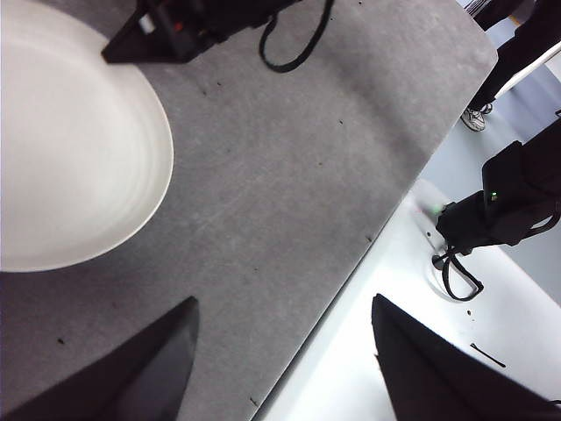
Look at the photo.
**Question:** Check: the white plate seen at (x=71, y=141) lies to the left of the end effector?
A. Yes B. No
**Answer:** A

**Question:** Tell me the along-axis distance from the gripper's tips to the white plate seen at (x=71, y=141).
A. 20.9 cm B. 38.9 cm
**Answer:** A

